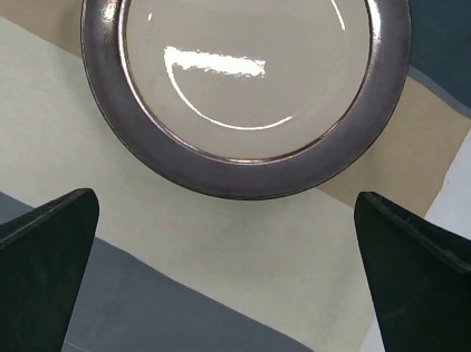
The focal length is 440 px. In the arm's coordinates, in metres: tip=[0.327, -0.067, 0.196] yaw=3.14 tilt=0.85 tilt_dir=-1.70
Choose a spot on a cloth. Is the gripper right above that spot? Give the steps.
Cloth: pixel (228, 304)
Going straight down, the gripper lands at: (202, 165)
Gap right in the picture: about 0.020 m
Gap up in the picture: about -0.107 m
Picture right, in the arm's axes = (cos(yaw), sin(yaw)) = (cos(3.14), sin(3.14)) = (-1.000, 0.002)
Picture up, in the arm's axes = (-sin(yaw), cos(yaw)) = (-0.002, -1.000)
Move = gap right * picture right + gap up * picture up = 0.020 * (-1.000, 0.002) + (-0.107) * (-0.002, -1.000) = (-0.020, 0.107) m
New position = tip + move = (0.327, -0.067) + (-0.020, 0.107) = (0.307, 0.040) m
Length of the move = sqrt((-0.020)^2 + 0.107^2) = 0.109 m
Lined up (within 0.02 m)? 0.109 >= 0.02, so no
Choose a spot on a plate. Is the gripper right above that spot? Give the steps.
Plate: pixel (244, 26)
Going straight down, the gripper lands at: (202, 165)
Gap right in the picture: about 0.030 m
Gap up in the picture: about 0.098 m
Picture right, in the arm's axes = (cos(yaw), sin(yaw)) = (cos(3.14), sin(3.14)) = (-1.000, 0.002)
Picture up, in the arm's axes = (-sin(yaw), cos(yaw)) = (-0.002, -1.000)
Move = gap right * picture right + gap up * picture up = 0.030 * (-1.000, 0.002) + 0.098 * (-0.002, -1.000) = (-0.030, -0.098) m
New position = tip + move = (0.327, -0.067) + (-0.030, -0.098) = (0.297, -0.165) m
Length of the move = sqrt((-0.030)^2 + (-0.098)^2) = 0.102 m
Lined up (within 0.02 m)? 0.102 >= 0.02, so no
